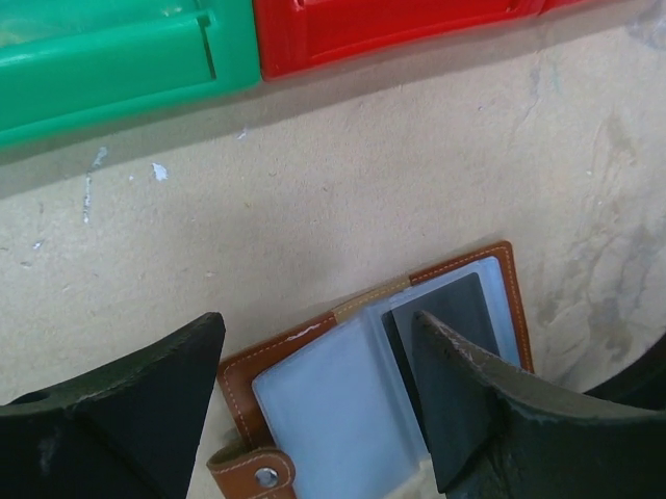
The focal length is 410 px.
<question>How far is the card holder located at [308, 400] from my fingertips?</question>
<answer>2.2 inches</answer>
